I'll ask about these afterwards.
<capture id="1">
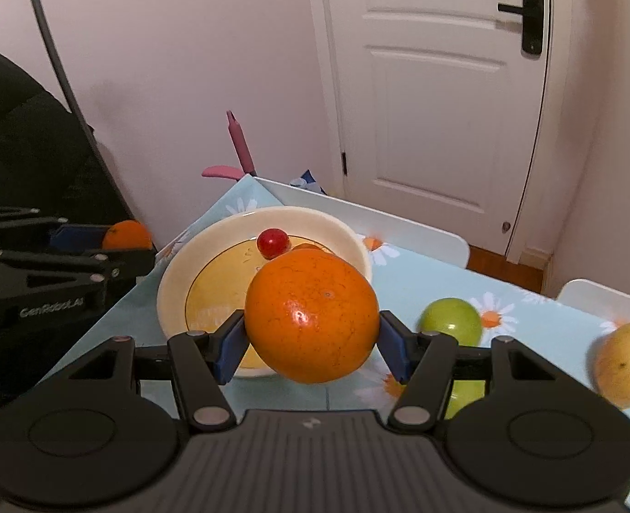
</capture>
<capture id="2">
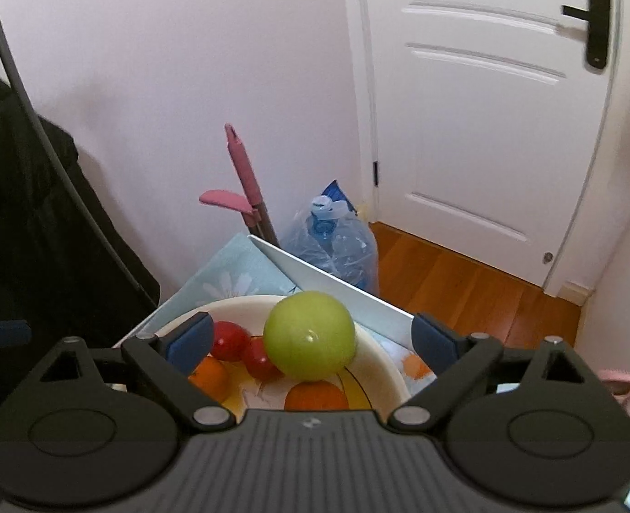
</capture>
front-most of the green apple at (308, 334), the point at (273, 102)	green apple at (308, 334)
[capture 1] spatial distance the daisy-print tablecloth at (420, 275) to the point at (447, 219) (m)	1.13
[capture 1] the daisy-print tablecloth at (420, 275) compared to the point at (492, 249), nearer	daisy-print tablecloth at (420, 275)
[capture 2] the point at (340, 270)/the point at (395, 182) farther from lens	point at (395, 182)
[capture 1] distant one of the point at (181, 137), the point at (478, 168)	point at (478, 168)
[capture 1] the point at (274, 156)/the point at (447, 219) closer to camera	point at (274, 156)
